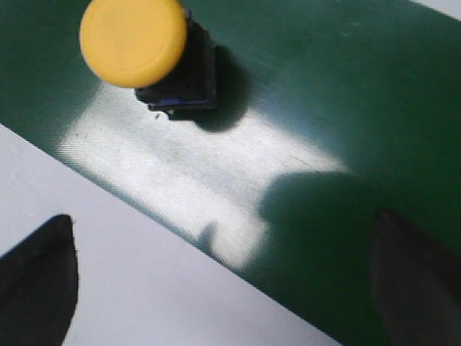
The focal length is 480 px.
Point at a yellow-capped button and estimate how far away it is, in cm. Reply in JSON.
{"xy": [133, 28], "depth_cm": 15.6}
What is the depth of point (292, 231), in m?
0.215
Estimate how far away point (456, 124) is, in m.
0.208
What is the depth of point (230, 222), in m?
0.221
